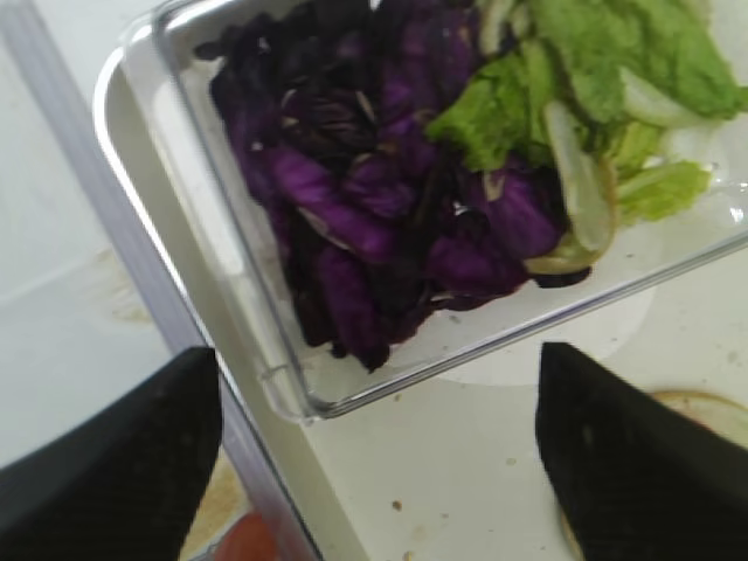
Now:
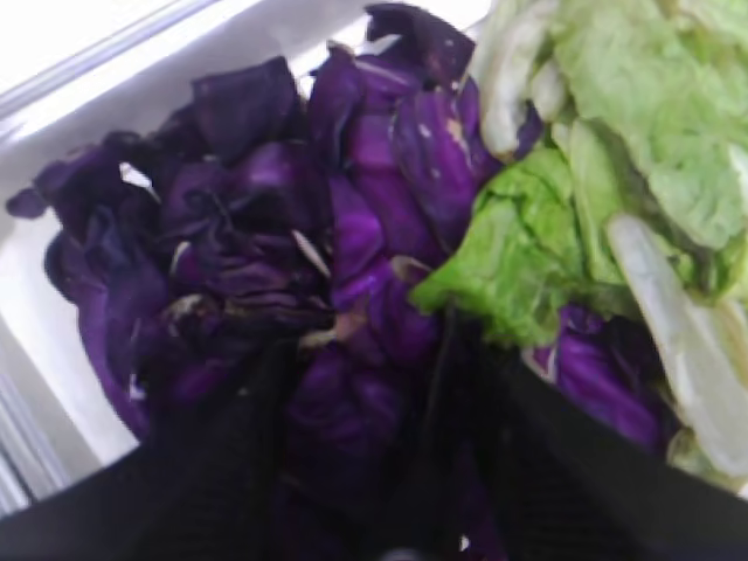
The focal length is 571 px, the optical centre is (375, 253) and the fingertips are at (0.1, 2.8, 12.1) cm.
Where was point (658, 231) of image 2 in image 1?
[571, 112]
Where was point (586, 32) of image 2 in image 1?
out of view
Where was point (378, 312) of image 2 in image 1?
[403, 145]
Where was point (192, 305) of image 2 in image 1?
[294, 124]
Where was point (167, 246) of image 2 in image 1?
[281, 89]
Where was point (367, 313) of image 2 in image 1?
[397, 146]
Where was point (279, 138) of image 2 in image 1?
[359, 28]
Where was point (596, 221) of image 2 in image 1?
[538, 104]
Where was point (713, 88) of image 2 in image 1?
[617, 29]
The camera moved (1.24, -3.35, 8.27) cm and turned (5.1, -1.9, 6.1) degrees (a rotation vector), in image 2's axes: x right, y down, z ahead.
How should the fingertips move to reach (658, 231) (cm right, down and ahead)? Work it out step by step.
In image 1: (571, 112)
Lens distortion: small
Without the rotation = (571, 112) rotated by (-5.1, 1.9, -6.1) degrees = (575, 143)
Parallax in y = 143 − 231 = -88 px
Pixels from centre = 143 − 253 = -110 px
Depth = (focal length × move down − pixels from centre × move ahead) ÷ parallax = (571 × (-3.35) − (-110) × 8.27) ÷ (-88) = (-1912.85 − (-909.7)) ÷ (-88) = -1003.15 ÷ (-88) = 11.4 cm
Right of the camera = (x − centre x) × depth ÷ focal length = (658 − 375) × 11.4 ÷ 571 = 5.7 cm
Down from the camera = (y − centre y) × depth ÷ focal length = (231 − 253) × 11.4 ÷ 571 = -0.4 cm
Offset = (right, down, depth) − fingertips = (5.7, -0.4, 11.4) − (0.1, 2.8, 12.1) = (5.6, -3.2, -0.7) cm
Would closing now pinch that exact spot? no
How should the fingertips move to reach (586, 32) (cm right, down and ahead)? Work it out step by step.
In image 1: out of view, so can't triangulate
Depth by eye ≈ 11.0 cm
Right of the camera = (x − centre x) × depth ÷ focal length = (586 − 375) × 11.0 ÷ 571 = 4.1 cm
Down from the camera = (y − centre y) × depth ÷ focal length = (32 − 253) × 11.0 ÷ 571 = -4.3 cm
Offset = (right, down, depth) − fingertips = (4.1, -4.3, 11.0) − (0.1, 2.8, 12.1) = (4.0, -7.1, -1.1) cm
Would closing now pinch that exact spot? no
